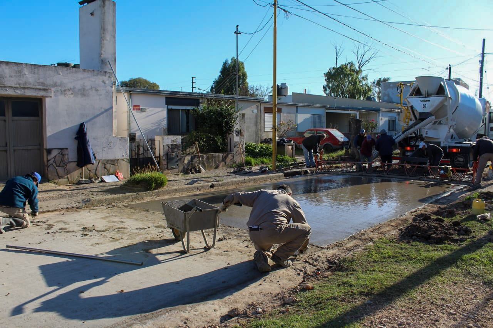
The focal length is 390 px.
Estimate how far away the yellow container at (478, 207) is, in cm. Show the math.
Opposite edges: (478, 198), (478, 215)
Actual span ≈ 32.8 cm
Span in the image = 215 - 198 = 17 px
Distance = focal length · actual span / span in the image = 390 · 32.8 / 17 = 752.5 cm
